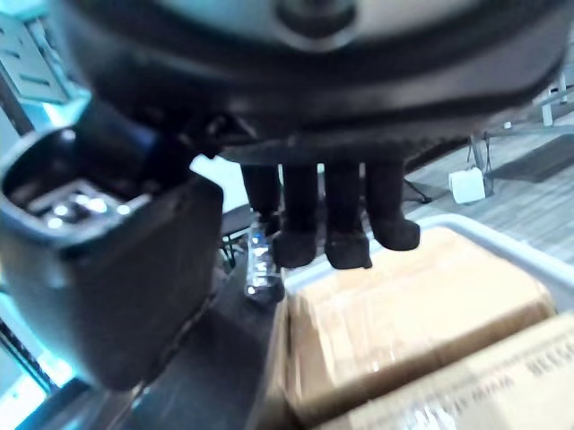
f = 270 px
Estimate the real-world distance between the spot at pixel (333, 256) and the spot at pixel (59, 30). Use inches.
3.9in.
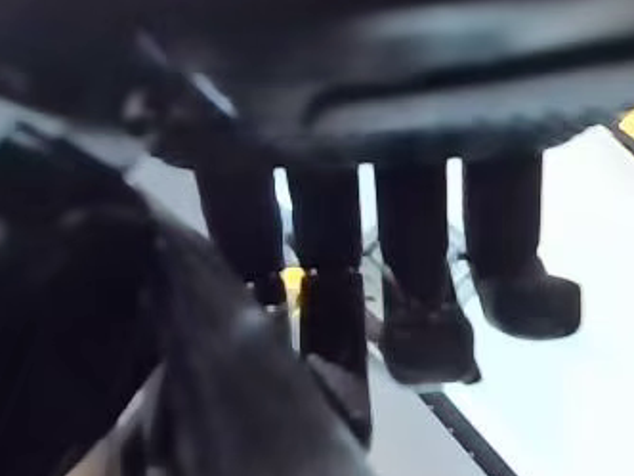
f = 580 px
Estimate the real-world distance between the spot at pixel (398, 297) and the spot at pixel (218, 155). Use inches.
2.2in.
